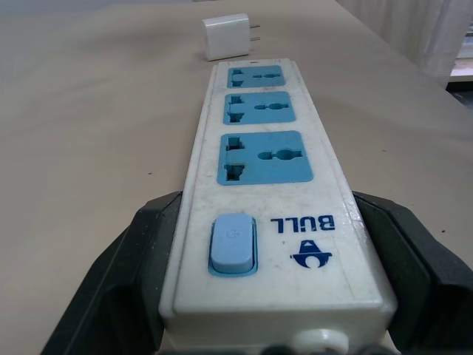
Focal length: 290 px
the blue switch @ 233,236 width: 1.1 centimeters
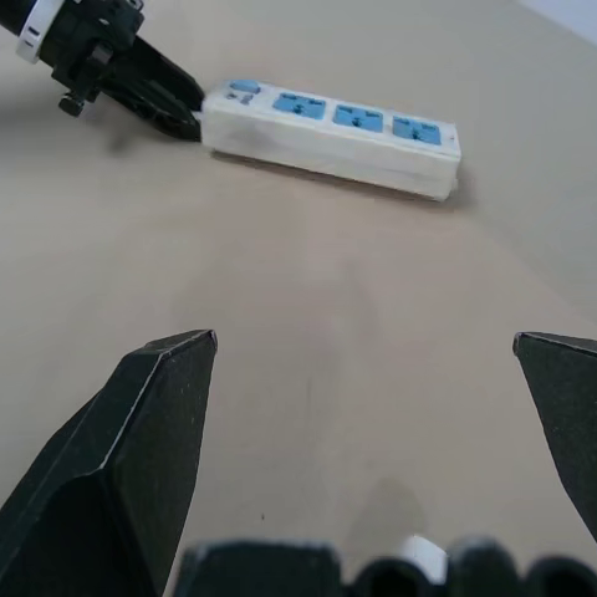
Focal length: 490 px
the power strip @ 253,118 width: 5.3 centimeters
